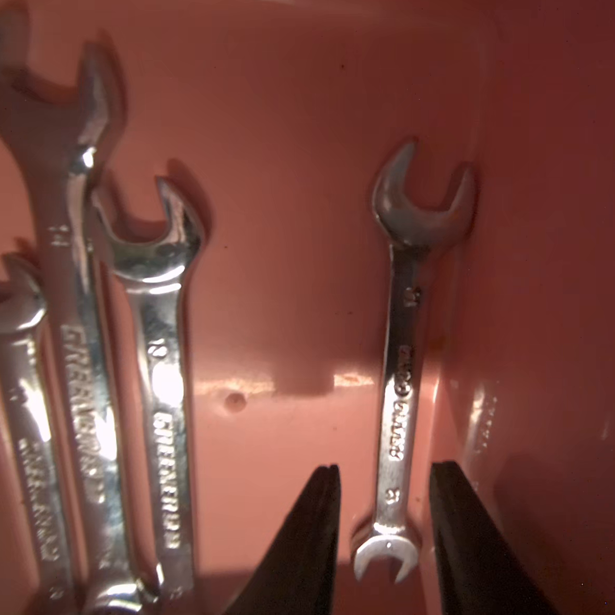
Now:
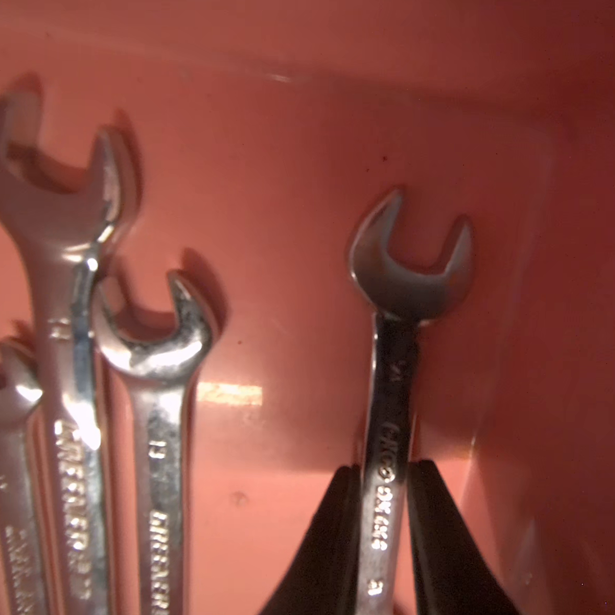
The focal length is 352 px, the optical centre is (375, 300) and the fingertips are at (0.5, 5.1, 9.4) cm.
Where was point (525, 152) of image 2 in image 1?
[470, 54]
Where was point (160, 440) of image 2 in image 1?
[159, 340]
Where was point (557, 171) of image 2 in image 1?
[497, 67]
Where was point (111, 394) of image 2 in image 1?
[111, 299]
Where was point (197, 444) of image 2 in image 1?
[195, 347]
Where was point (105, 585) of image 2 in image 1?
[117, 488]
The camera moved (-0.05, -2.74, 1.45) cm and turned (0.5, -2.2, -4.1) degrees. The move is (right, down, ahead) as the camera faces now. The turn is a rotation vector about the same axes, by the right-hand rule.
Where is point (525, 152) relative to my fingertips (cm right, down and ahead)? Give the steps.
Same point in image 1: (470, 54)
Lens distortion: small, but non-square pixels can throw off triangulation
Depth by eye ≈ 7.9 cm
Right of the camera ≈ 3.4 cm
Down from the camera ≈ -3.1 cm
Offset = (right, down, depth) − fingertips = (3.4, -3.1, 7.9) − (0.5, 5.1, 9.4) = (2.9, -8.2, -1.5) cm
If I closed now, would that point be between the fingertips? no
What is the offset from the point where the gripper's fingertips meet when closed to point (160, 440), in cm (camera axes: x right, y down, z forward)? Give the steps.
Same point in image 1: (159, 340)
Lens distortion: small
Without the rotation = (159, 340) rotated by (-0.5, 2.2, 4.1) degrees = (175, 327)
Disparity in y = 327 − 440 = -113 px
Pixels from centre = 327 − 300 = 27 px
Depth = (focal length × move down − pixels from centre × move ahead) / disparity = (352 × (-2.74) − 27 × 1.45) / (-113) = (-964.48 − 39.15) / (-113) = -1003.63 / (-113) = 8.9 cm
Right of the camera ≈ -5.4 cm
Down from the camera ≈ 3.3 cm
Offset = (right, down, depth) − fingertips = (-5.4, 3.3, 8.9) − (0.5, 5.1, 9.4) = (-5.9, -1.8, -0.5) cm
If I closed now, would that point be between the fingertips? no
